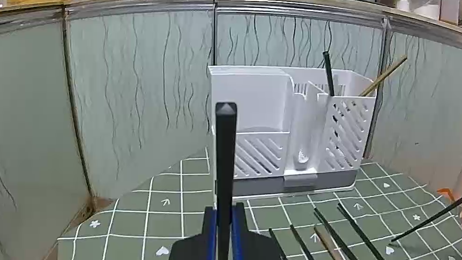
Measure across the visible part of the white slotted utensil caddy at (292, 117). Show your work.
Physical size ≈ 18.9 cm
Opposite edges: (292, 67), (292, 190)
Size in the image = 190 − 67 = 123 px
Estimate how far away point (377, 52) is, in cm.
65.4
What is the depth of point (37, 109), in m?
0.664
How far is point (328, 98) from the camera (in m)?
0.370
